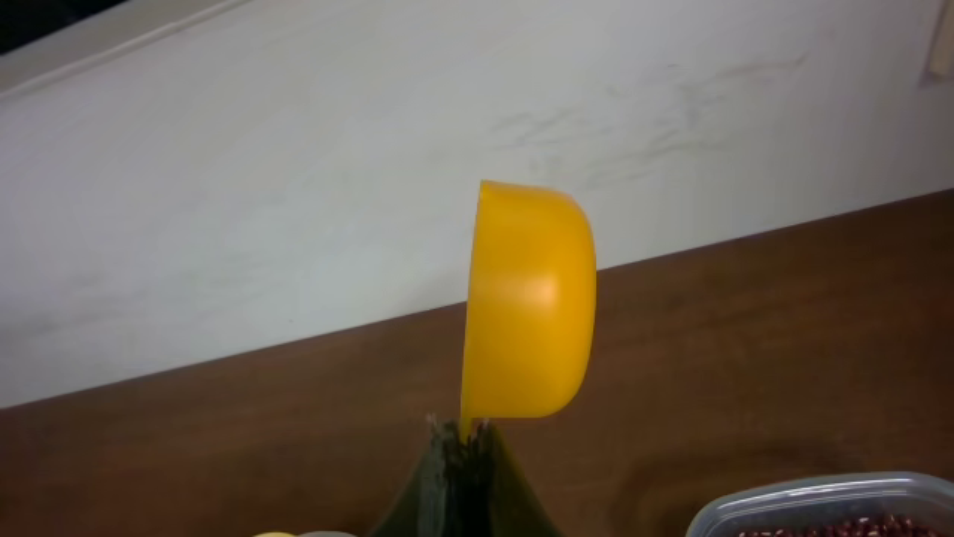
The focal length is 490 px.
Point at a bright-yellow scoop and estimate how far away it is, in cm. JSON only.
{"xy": [531, 299], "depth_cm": 9.0}
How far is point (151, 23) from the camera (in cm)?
39.6
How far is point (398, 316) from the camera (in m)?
0.61
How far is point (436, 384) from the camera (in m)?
0.52
